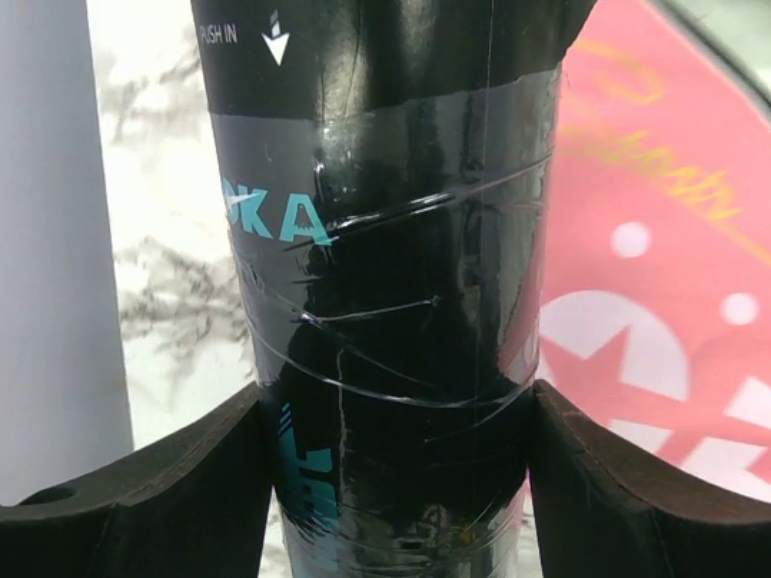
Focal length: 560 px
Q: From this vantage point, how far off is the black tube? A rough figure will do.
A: Estimated at 3 in.
